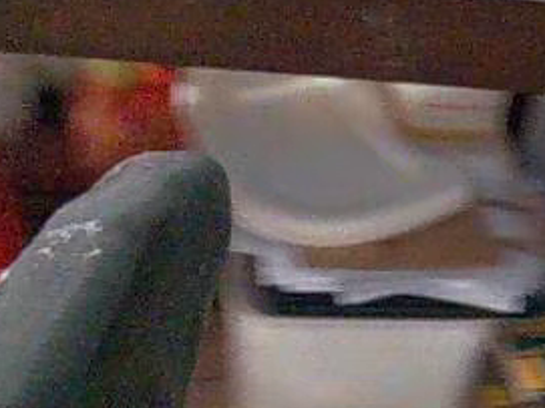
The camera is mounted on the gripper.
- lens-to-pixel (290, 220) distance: 925 millimeters
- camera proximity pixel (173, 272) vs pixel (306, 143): pixel (173, 272)
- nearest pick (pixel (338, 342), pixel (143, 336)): pixel (143, 336)
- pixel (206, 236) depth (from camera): 94 millimeters
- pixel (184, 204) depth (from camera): 88 millimeters
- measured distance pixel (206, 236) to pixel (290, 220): 832 millimeters
